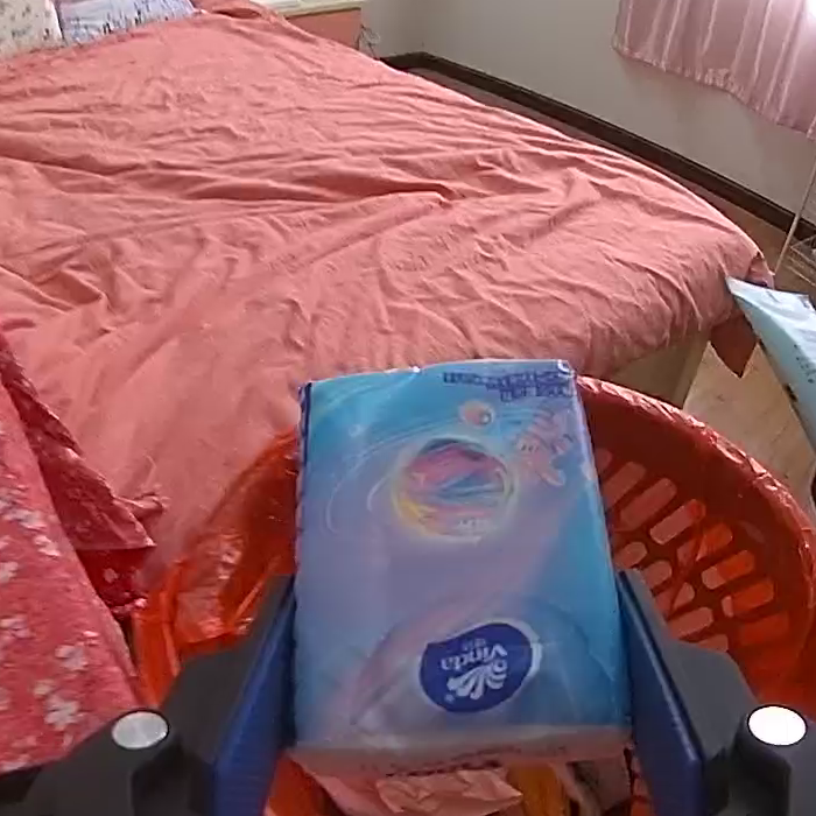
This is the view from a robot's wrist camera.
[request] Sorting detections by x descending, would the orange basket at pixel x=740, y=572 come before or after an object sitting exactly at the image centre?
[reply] Before.
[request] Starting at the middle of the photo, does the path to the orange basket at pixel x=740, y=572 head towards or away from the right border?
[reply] Towards.
